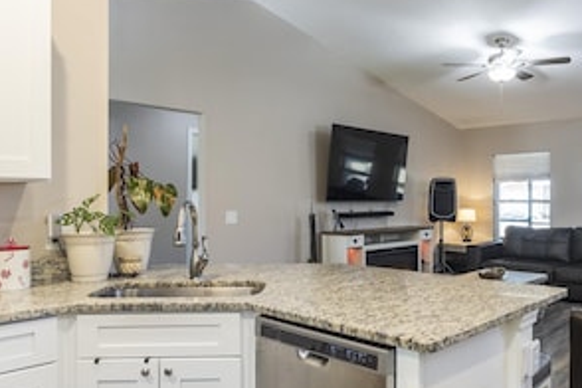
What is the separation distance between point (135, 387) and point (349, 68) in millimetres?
4947

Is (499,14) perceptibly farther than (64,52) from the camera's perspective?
Yes

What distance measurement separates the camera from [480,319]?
5.10ft

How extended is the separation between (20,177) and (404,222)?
217 inches

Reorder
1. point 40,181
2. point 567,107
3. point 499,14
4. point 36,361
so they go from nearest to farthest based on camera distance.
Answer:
point 36,361 → point 40,181 → point 499,14 → point 567,107

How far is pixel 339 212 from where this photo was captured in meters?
6.02

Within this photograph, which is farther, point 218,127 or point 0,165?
point 218,127

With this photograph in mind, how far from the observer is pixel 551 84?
588 centimetres

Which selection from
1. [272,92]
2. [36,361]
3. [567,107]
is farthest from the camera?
[567,107]

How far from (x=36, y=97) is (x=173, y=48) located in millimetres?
2492

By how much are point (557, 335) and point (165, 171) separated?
14.0 feet

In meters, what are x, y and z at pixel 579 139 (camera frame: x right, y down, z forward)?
(3.87, -0.73, 6.77)

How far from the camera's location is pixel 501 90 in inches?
250

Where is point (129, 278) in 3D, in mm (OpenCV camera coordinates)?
(-731, 393, 2559)

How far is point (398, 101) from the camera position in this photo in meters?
6.91

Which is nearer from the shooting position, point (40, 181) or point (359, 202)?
point (40, 181)

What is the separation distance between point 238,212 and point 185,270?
2234 mm

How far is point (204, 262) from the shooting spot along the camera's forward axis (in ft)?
8.35

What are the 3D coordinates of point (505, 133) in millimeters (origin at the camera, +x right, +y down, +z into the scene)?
(3171, -882, 7527)

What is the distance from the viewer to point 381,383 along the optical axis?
1.44 meters

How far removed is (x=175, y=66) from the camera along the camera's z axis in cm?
463

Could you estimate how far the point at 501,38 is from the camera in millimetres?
4872

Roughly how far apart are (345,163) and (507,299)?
4089 mm
